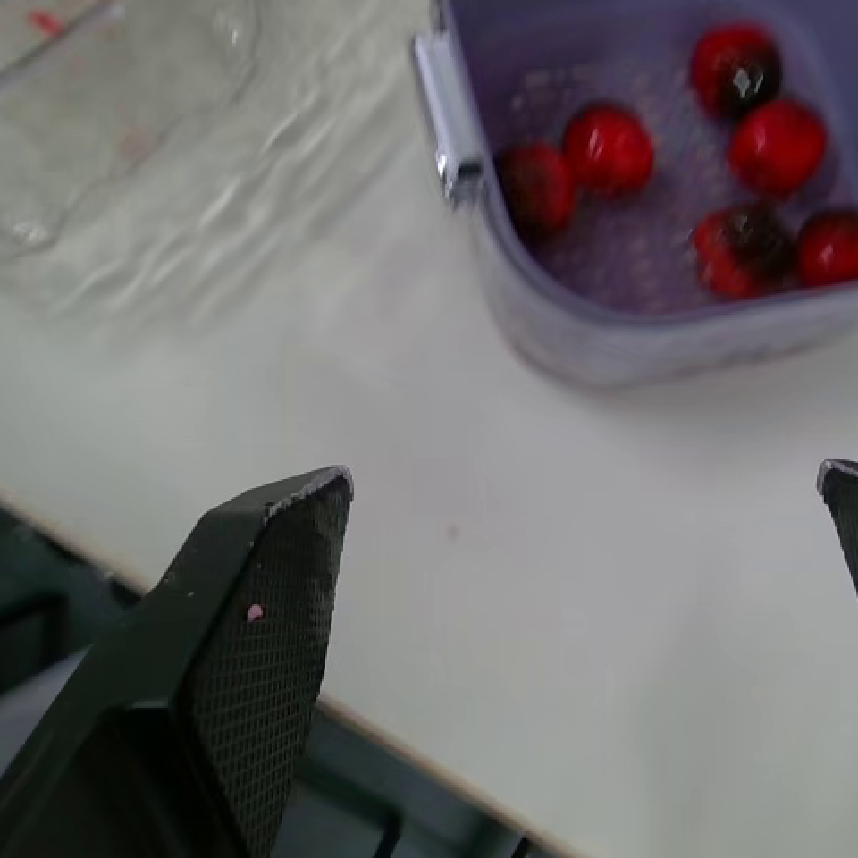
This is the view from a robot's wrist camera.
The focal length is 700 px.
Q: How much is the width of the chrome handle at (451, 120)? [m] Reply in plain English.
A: Approximately 0.012m.
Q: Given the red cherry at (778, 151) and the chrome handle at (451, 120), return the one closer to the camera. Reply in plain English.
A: The chrome handle is closer.
